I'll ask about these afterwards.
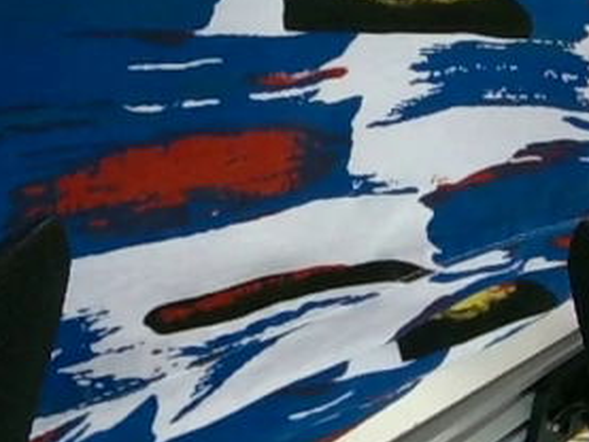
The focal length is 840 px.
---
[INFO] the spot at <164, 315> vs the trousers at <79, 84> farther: The spot at <164, 315>.
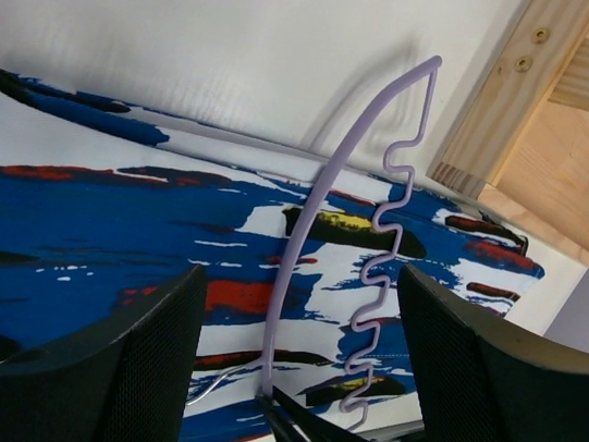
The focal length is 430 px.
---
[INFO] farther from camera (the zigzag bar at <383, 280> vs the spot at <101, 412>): The zigzag bar at <383, 280>.
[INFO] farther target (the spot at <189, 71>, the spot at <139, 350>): The spot at <189, 71>.
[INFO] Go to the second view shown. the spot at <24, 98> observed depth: 16.1 cm.
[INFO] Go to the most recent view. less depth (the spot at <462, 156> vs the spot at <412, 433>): The spot at <462, 156>.
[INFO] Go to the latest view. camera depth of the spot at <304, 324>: 32.7 cm.
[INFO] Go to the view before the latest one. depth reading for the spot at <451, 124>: 35.8 cm.
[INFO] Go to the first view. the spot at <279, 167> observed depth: 30.0 cm.
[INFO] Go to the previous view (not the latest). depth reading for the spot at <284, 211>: 30.9 cm.
